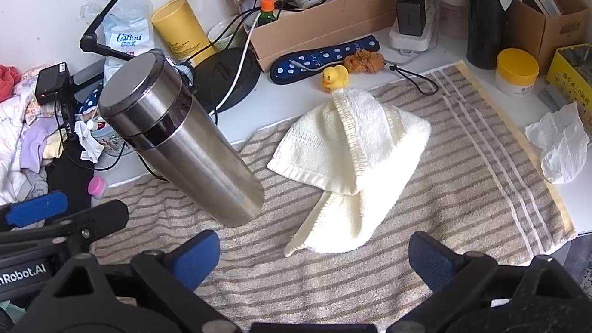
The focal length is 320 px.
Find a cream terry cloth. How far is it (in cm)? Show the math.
Pixel: (356, 148)
Edge pixels: (289, 255), (379, 102)
Size in the image = √((379 - 289)² + (255 - 102)²) = 178 px
True size ≈ 21.1 cm
Depth = focal length × true size / size in the image = 320 × 21.1 / 178 = 37.9 cm
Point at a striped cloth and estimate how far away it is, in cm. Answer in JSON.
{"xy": [476, 191], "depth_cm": 34.6}
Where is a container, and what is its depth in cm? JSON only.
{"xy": [516, 66], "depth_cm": 38.2}
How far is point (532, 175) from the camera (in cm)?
33.3
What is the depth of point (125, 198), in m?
0.489
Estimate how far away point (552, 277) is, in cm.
6.5
